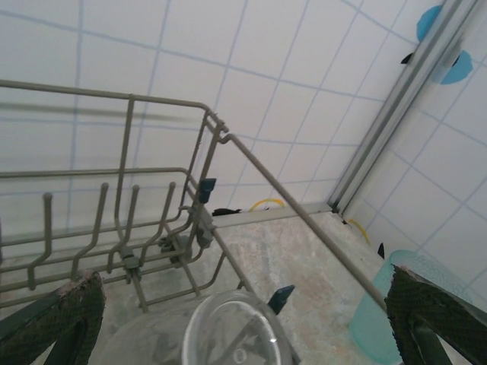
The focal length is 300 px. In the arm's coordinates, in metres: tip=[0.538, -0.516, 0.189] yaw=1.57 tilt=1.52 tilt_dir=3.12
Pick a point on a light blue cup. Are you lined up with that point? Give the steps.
Light blue cup: at (370, 330)
Spot straight below the gripper: (209, 359)
Error right in the image ≈ 0.178 m
Error up in the image ≈ 0.110 m
Image right, in the arm's axes = (cos(yaw), sin(yaw)) = (cos(1.57), sin(1.57)) = (0.001, 1.000)
Image up, in the arm's axes = (-sin(yaw), cos(yaw)) = (-1.000, 0.001)
Move = error right × image right + error up × image up = 0.178 × (0.001, 1.000) + 0.110 × (-1.000, 0.001) = (-0.110, 0.178) m
Target = tip + move = (0.538, -0.516) + (-0.110, 0.178) = (0.428, -0.338) m
Length of the move = √((-0.110)² + 0.178²) = 0.209 m
Lined up (within 0.02 m)? 0.209 ≥ 0.02, so no
